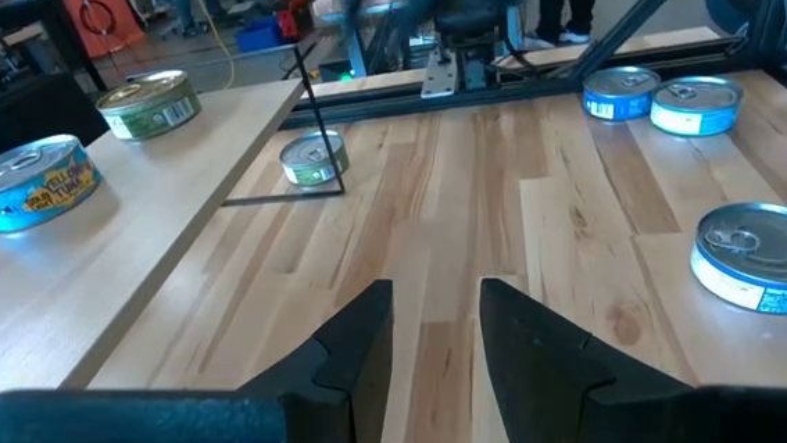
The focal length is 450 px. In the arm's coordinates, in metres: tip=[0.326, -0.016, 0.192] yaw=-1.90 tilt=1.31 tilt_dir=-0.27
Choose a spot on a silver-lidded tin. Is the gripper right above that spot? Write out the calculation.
Silver-lidded tin: pixel (766, 253)
Where the gripper would land: below the picture
Gap right in the picture ≈ 0.214 m
Gap up in the picture ≈ 0.164 m
Picture right, in the arm's axes = (cos(yaw), sin(yaw)) = (cos(-1.90), sin(-1.90)) = (-0.323, -0.946)
Picture up, in the arm's axes = (-sin(yaw), cos(yaw)) = (0.946, -0.323)
Move = gap right · picture right + gap up · picture up = 0.214 · (-0.323, -0.946) + 0.164 · (0.946, -0.323) = (0.086, -0.255) m
Goal = tip + move = (0.326, -0.016) + (0.086, -0.255) = (0.412, -0.271) m
Length of the move = √(0.086² + (-0.255)²) = 0.269 m
Lined up (within 0.02 m)? 0.269 ≥ 0.02, so no
